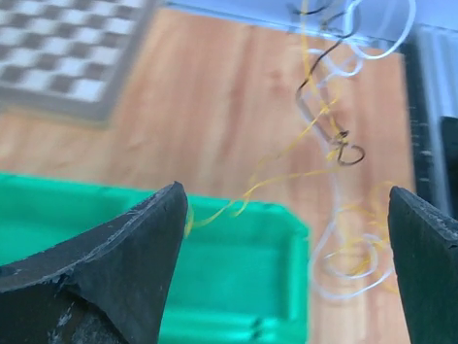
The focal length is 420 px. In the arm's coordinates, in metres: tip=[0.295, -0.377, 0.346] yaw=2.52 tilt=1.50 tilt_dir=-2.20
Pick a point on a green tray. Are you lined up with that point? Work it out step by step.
Green tray: at (234, 324)
Going straight down, the gripper lands at: (244, 334)
Offset right in the image ≈ -0.009 m
Offset up in the image ≈ 0.007 m
Image right, in the arm's axes = (cos(yaw), sin(yaw)) = (cos(2.52), sin(2.52)) = (-0.813, 0.582)
Image up, in the arm's axes = (-sin(yaw), cos(yaw)) = (-0.582, -0.813)
Move = offset right × image right + offset up × image up = -0.009 × (-0.813, 0.582) + 0.007 × (-0.582, -0.813) = (0.003, -0.011) m
Goal = tip + move = (0.295, -0.377) + (0.003, -0.011) = (0.298, -0.388) m
Distance to move = √(0.003² + (-0.011)²) = 0.011 m
Lined up (within 0.02 m)? 0.011 < 0.02, so yes
